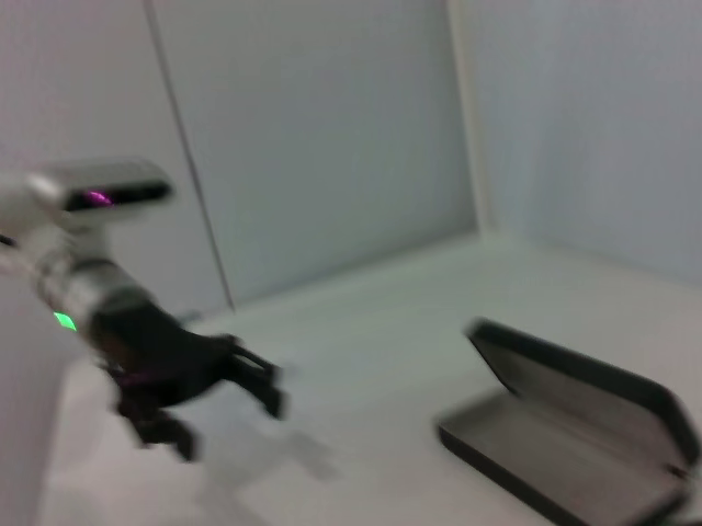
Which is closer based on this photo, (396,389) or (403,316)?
(396,389)

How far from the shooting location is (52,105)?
28.83 inches

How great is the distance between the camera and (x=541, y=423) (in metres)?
0.47

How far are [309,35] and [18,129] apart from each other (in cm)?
35.0

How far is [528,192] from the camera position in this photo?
0.86m

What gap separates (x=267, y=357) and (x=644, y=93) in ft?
1.44

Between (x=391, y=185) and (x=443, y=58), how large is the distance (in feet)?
0.60

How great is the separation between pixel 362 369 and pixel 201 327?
0.26m

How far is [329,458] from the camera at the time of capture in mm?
480

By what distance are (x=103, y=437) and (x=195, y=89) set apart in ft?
1.35

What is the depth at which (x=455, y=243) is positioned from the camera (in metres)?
0.89

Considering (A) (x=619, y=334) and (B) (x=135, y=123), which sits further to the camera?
(B) (x=135, y=123)

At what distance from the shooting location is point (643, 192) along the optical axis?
26.31 inches

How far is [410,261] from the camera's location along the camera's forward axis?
2.795 ft

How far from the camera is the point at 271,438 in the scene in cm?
52.0

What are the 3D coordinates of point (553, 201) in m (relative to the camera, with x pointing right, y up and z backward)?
(0.238, 0.079, -0.815)

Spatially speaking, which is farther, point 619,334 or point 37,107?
point 37,107

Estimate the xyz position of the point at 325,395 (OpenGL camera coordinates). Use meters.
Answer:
(-0.028, -0.111, -0.568)

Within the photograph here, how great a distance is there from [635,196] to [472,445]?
36.0 centimetres

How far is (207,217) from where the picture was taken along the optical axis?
0.83m

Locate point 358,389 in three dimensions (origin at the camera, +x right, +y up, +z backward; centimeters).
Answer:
(0.0, -10.6, -56.5)
